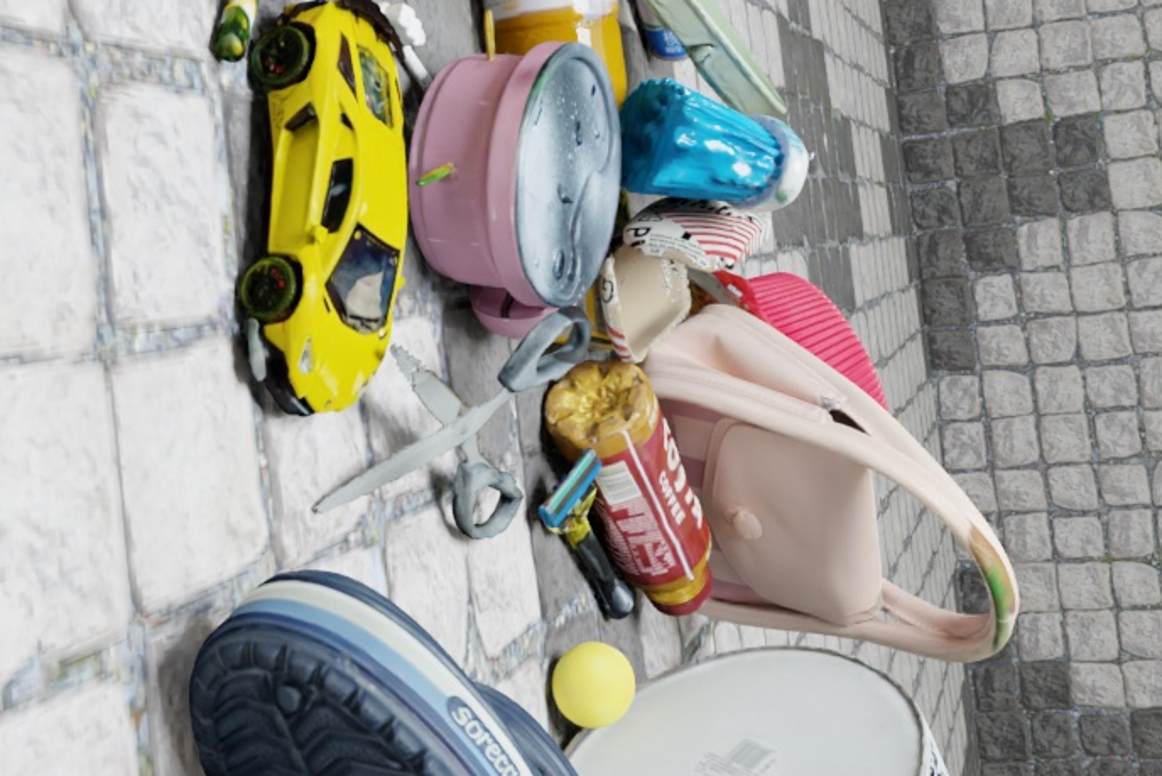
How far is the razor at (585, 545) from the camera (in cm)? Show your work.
Opposite edges: (583, 451), (626, 618)
Physical size parallel to the image plane ≈ 9.0 cm
Size in pixels = √((626 - 583)² + (618 - 451)²) = 172 px
Focal length ≈ 1550 px
Depth = focal length × physical size / size in pixels = 1550 × 9.0 / 172 = 81.1 cm
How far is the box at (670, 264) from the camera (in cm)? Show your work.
Opposite edges: (607, 332), (769, 215)
Physical size parallel to the image plane ≈ 10.7 cm
Size in pixels = √((769 - 607)² + (332 - 215)²) = 200 px
Depth = focal length × physical size / size in pixels = 1550 × 10.7 / 200 = 82.9 cm
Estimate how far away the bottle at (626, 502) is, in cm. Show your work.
Opposite edges: (582, 362), (685, 615)
Physical size parallel to the image plane ≈ 14.7 cm
Size in pixels = √((685 - 582)² + (615 - 362)²) = 273 px
Depth = focal length × physical size / size in pixels = 1550 × 14.7 / 273 = 83.5 cm
